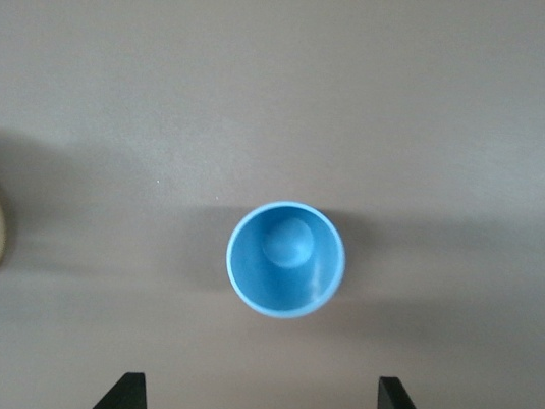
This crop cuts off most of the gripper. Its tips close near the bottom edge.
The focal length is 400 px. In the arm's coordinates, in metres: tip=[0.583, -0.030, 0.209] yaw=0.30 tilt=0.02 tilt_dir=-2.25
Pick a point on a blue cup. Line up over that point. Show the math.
Blue cup: at (285, 259)
Going straight down, the gripper lands at: (280, 292)
Error right in the image ≈ 0.006 m
Error up in the image ≈ 0.032 m
Image right, in the arm's axes = (cos(yaw), sin(yaw)) = (cos(0.30), sin(0.30)) = (0.955, 0.296)
Image up, in the arm's axes = (-sin(yaw), cos(yaw)) = (-0.296, 0.955)
Move = error right × image right + error up × image up = 0.006 × (0.955, 0.296) + 0.032 × (-0.296, 0.955) = (-0.004, 0.032) m
Target = tip + move = (0.583, -0.030) + (-0.004, 0.032) = (0.579, 0.002) m
Length of the move = √((-0.004)² + 0.032²) = 0.032 m
Lined up to begin with (within 0.02 m)? 0.032 ≥ 0.02, so no
